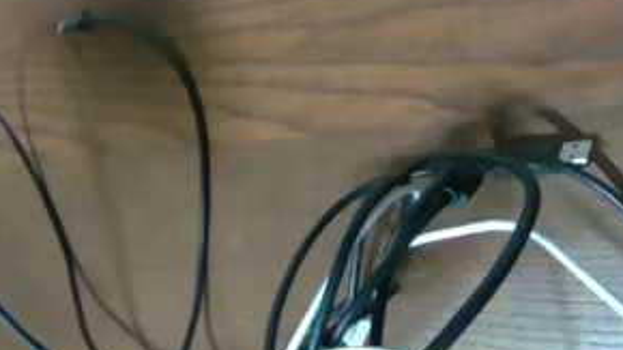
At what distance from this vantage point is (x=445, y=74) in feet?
1.007

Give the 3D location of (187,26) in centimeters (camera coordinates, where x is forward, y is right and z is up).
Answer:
(41.3, -7.0, 8.5)

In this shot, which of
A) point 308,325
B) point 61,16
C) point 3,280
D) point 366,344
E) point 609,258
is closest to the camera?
point 609,258

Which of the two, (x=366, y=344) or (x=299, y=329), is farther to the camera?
(x=299, y=329)

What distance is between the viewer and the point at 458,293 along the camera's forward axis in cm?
30.5

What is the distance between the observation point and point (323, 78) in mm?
351

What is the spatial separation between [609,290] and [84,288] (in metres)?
0.355

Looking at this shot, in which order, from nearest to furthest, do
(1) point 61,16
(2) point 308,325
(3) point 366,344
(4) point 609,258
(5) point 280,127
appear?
1. (4) point 609,258
2. (3) point 366,344
3. (2) point 308,325
4. (5) point 280,127
5. (1) point 61,16

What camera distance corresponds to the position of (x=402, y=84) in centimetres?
32.1

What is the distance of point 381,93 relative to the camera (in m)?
0.329

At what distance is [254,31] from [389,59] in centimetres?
8.8

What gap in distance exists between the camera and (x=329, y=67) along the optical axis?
348 mm

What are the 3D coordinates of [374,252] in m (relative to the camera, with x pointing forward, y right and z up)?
(0.330, 0.031, -0.037)

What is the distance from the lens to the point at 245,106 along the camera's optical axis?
38.5 cm

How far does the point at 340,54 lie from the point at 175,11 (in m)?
0.126

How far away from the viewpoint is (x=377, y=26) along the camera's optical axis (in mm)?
330

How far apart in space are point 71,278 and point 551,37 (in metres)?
0.366

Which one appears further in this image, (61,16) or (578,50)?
(61,16)

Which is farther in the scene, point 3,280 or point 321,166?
point 3,280

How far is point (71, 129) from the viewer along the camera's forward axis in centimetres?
49.0

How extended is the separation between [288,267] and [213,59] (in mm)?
125

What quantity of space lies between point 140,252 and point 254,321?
102 millimetres

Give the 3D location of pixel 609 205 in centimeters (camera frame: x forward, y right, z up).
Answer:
(26.3, 11.6, -1.2)
